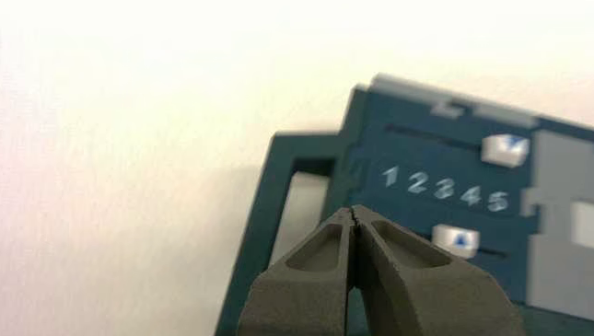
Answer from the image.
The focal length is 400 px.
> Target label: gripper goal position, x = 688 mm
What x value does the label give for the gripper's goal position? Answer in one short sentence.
The label gives an x value of 688 mm.
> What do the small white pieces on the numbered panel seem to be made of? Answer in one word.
Plastic
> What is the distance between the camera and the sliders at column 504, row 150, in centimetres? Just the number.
20
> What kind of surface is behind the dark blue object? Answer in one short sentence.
It is a plain, pale surface.
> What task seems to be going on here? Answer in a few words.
Moving a slider on a panel
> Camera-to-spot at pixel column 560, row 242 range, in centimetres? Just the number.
20
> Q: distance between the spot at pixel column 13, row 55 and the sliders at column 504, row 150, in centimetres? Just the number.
37
